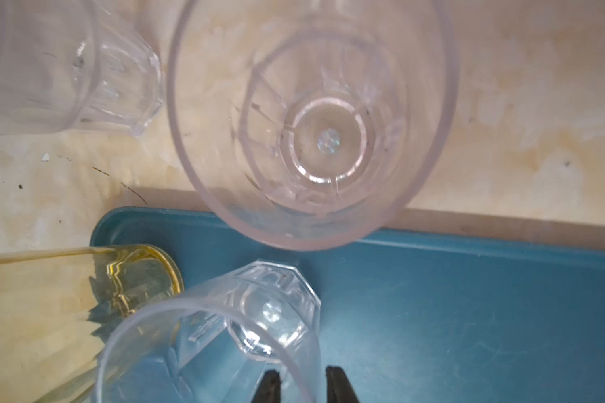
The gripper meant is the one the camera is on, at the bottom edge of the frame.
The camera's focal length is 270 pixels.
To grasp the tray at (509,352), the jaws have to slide right.
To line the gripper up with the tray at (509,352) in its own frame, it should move 12.3cm right and 4.0cm down.
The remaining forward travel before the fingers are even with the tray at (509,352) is 5.4cm.
